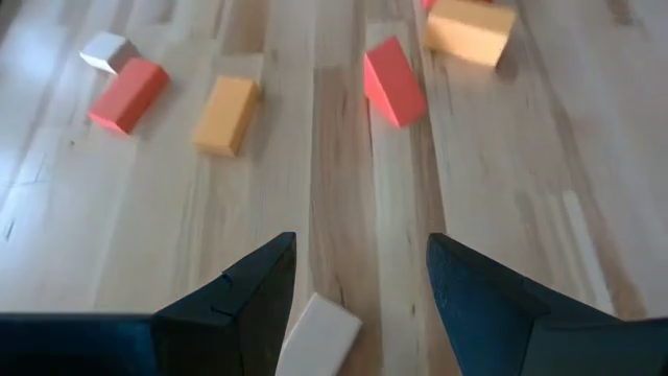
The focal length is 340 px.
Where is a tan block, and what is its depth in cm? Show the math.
Pixel: (470, 25)
Edge pixels: (429, 17), (508, 39)
Size in pixels = √((508 − 429)² + (39 − 17)²) = 82 px
Physical size ≈ 6.0 cm
Distance = focal length × physical size / size in pixels = 340 × 6.0 / 82 = 24.9 cm
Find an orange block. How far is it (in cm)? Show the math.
Pixel: (123, 102)
Edge pixels: (105, 127), (153, 63)
Size in pixels = √((153 − 105)² + (127 − 63)²) = 80 px
Physical size ≈ 6.3 cm
Distance = focal length × physical size / size in pixels = 340 × 6.3 / 80 = 26.8 cm
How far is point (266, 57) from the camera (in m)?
0.287
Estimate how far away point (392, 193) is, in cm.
23.0
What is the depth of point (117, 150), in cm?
25.7
